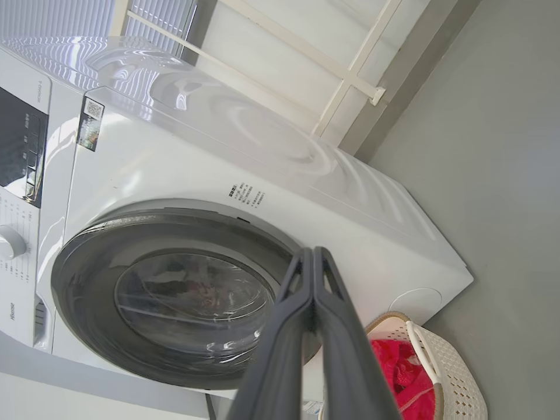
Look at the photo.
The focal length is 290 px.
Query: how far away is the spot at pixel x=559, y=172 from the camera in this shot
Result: about 450 millimeters
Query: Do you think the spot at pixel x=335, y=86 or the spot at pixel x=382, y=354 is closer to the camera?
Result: the spot at pixel x=382, y=354
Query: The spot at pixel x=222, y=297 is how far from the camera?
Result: about 554 millimeters
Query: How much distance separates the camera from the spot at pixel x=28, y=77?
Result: about 356 millimeters
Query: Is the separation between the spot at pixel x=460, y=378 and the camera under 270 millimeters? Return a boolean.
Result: false
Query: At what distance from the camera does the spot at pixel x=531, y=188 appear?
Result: about 494 millimeters
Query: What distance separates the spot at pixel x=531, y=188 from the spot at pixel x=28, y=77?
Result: about 805 millimeters
